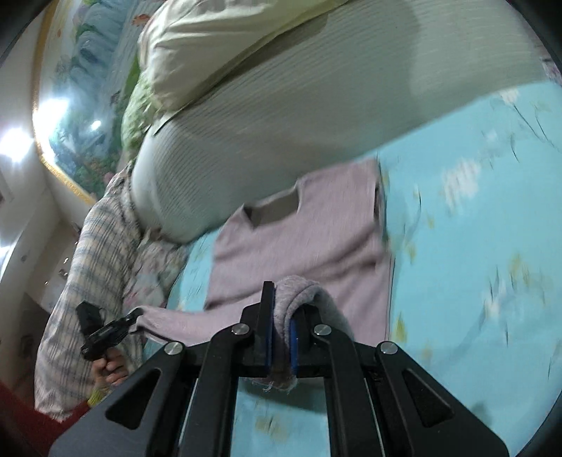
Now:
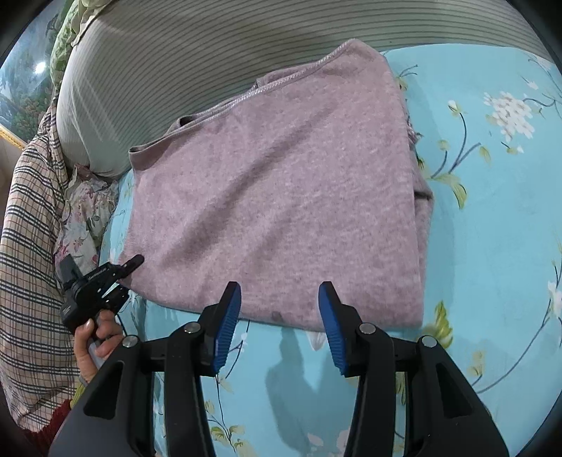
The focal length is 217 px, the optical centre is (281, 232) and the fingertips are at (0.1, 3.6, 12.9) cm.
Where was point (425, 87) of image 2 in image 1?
[401, 179]
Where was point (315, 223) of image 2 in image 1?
[323, 281]
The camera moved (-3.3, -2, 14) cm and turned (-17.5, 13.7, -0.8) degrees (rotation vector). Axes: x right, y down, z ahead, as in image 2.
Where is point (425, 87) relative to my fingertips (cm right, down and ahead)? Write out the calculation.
Same point in image 1: (401, 179)
Lens distortion: too large to triangulate
Depth ≈ 14.5 cm
Right of the camera ≈ 14.7 cm
Down from the camera ≈ -14.8 cm
From the fingertips = (right, down, depth) − fingertips = (14.7, -14.8, 14.5) − (0.1, 3.6, 12.9) = (14.6, -18.4, 1.6) cm
Would the fingertips close on that exact spot? no
